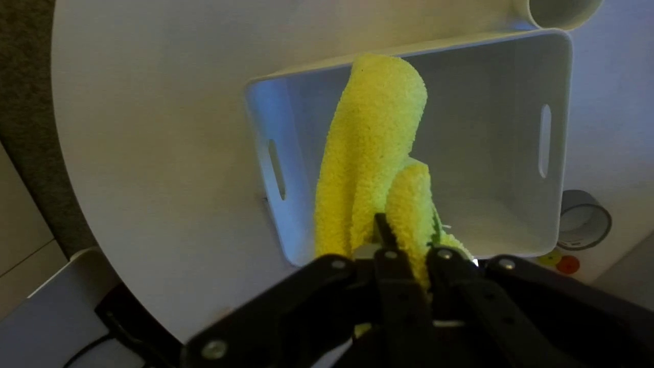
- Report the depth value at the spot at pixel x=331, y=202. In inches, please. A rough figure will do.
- 7in
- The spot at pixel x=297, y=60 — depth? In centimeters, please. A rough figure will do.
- 60cm
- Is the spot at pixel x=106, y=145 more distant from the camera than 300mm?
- yes
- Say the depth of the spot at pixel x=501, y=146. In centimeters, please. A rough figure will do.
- 61cm
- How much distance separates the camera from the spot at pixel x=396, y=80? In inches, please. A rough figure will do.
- 7in
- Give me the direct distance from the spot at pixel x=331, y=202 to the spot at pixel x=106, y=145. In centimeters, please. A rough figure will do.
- 73cm
